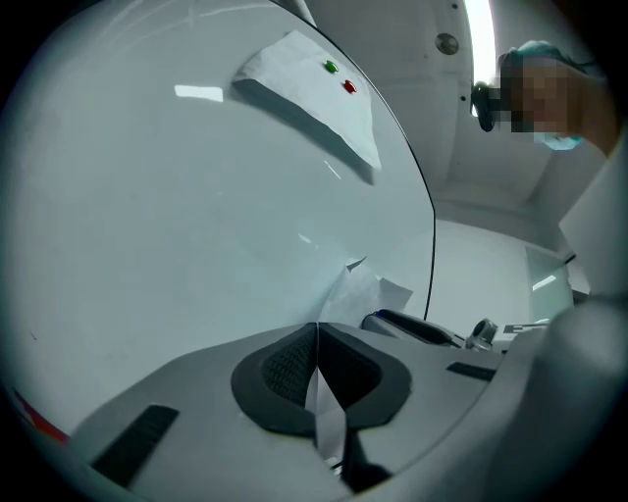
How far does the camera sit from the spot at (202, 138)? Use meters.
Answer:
0.069 m
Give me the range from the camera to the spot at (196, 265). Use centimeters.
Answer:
7.0 cm
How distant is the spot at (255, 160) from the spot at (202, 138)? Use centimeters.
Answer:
4.0 cm
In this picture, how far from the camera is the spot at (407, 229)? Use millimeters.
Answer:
275 mm
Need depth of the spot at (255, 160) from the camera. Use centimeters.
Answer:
9.3 cm
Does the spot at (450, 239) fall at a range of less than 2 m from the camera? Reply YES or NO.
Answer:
YES
